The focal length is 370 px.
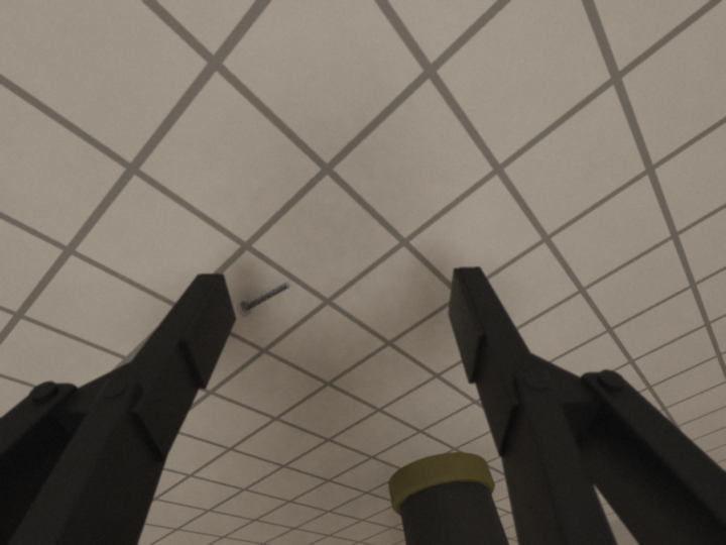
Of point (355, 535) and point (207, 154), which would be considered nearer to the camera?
point (207, 154)

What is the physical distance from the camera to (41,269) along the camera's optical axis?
0.498 feet

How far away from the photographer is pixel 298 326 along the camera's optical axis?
19.1 centimetres

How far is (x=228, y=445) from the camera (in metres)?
0.26

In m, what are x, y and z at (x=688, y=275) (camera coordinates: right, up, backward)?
(0.177, -0.001, -0.203)

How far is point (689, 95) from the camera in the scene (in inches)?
5.48

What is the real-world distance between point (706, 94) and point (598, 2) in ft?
0.20

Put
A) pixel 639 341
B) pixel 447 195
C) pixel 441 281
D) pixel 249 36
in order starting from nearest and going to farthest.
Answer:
1. pixel 249 36
2. pixel 447 195
3. pixel 441 281
4. pixel 639 341

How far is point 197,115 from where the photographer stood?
12.3 centimetres

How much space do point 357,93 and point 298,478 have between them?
291 millimetres

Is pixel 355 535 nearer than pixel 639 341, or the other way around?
pixel 639 341

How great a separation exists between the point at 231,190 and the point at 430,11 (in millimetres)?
89

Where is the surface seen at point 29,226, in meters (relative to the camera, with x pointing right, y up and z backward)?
(-0.125, 0.017, -0.140)

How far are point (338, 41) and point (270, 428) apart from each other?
22.6 cm

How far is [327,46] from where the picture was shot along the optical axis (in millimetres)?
115

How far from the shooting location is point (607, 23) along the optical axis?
0.12m

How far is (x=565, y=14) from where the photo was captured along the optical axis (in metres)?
0.12
